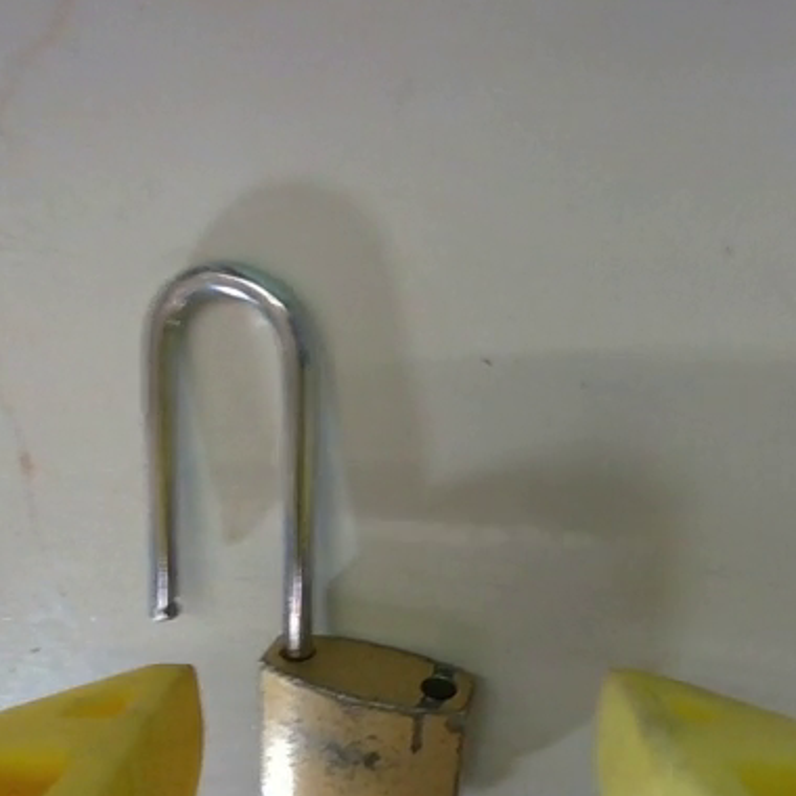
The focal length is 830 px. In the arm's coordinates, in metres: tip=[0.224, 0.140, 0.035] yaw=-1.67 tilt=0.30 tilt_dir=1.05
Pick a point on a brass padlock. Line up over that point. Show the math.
Brass padlock: pixel (363, 717)
Spot straight below the gripper: (443, 607)
Offset right in the picture ~ -0.008 m
Offset up in the picture ~ -0.012 m
Picture right, in the arm's axes = (cos(yaw), sin(yaw)) = (cos(-1.67), sin(-1.67)) = (-0.099, -0.995)
Picture up, in the arm's axes = (-sin(yaw), cos(yaw)) = (0.995, -0.099)
Move = offset right * picture right + offset up * picture up = -0.008 * (-0.099, -0.995) + (-0.012) * (0.995, -0.099) = (-0.011, 0.009) m
New position = tip + move = (0.224, 0.140) + (-0.011, 0.009) = (0.213, 0.149) m
Length of the move = sqrt((-0.011)**2 + 0.009**2) = 0.014 m
Already lined up (within 0.02 m)? 0.014 < 0.02, so yes
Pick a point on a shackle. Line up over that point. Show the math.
Shackle: pixel (218, 281)
Spot straight below the gripper: (443, 607)
Offset right in the picture ~ -0.030 m
Offset up in the picture ~ 0.043 m
Picture right, in the arm's axes = (cos(yaw), sin(yaw)) = (cos(-1.67), sin(-1.67)) = (-0.099, -0.995)
Picture up, in the arm's axes = (-sin(yaw), cos(yaw)) = (0.995, -0.099)
Move = offset right * picture right + offset up * picture up = -0.030 * (-0.099, -0.995) + 0.043 * (0.995, -0.099) = (0.046, 0.026) m
New position = tip + move = (0.224, 0.140) + (0.046, 0.026) = (0.270, 0.166) m
Length of the move = sqrt(0.046**2 + 0.026**2) = 0.053 m
Already lined up (within 0.02 m)? 0.053 >= 0.02, so no
